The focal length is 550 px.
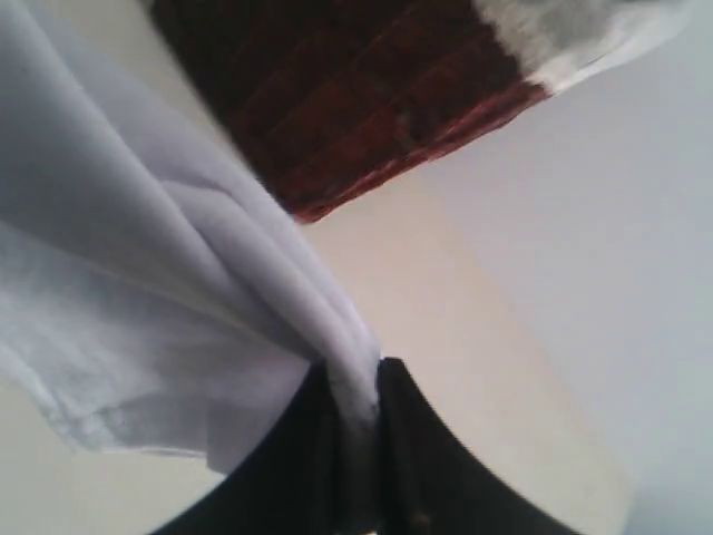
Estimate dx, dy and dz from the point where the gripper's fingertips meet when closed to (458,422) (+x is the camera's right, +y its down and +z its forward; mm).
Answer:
(111, 155, 465)

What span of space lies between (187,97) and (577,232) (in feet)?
1.472

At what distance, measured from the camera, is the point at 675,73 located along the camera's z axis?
0.510 meters

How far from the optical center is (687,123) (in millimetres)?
521

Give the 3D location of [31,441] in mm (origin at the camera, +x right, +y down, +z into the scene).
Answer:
(-215, 130, 369)

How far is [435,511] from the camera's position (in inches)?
2.56

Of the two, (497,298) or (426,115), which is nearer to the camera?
(426,115)

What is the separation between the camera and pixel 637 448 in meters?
0.716

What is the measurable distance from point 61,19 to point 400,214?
1.237ft

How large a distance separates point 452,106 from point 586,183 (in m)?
0.297

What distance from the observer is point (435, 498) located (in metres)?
0.068

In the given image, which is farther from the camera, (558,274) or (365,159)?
(558,274)

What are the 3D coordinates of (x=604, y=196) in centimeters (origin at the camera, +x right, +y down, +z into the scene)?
(27.1, -5.4, 60.0)

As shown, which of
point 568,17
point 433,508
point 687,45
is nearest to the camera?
point 433,508

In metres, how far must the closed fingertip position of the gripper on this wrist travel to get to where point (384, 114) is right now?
0.329

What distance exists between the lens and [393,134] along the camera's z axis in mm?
425

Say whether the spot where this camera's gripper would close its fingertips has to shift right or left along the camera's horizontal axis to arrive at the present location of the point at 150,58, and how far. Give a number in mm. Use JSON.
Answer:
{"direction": "left", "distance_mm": 189}

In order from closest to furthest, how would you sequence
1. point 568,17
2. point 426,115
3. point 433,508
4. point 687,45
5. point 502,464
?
point 433,508 → point 568,17 → point 426,115 → point 687,45 → point 502,464

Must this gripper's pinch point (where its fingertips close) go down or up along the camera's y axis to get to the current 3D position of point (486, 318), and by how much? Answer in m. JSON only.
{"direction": "down", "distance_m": 0.054}

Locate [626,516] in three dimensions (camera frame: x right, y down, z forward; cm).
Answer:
(34.3, 34.1, 70.0)

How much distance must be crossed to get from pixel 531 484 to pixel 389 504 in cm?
63.2

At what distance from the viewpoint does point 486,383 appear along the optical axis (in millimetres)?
627

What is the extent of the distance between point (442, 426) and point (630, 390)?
0.696 metres

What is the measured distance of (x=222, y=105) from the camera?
542 mm

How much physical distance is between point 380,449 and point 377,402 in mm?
15

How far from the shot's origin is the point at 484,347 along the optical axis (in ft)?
2.112

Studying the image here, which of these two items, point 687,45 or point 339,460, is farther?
point 687,45
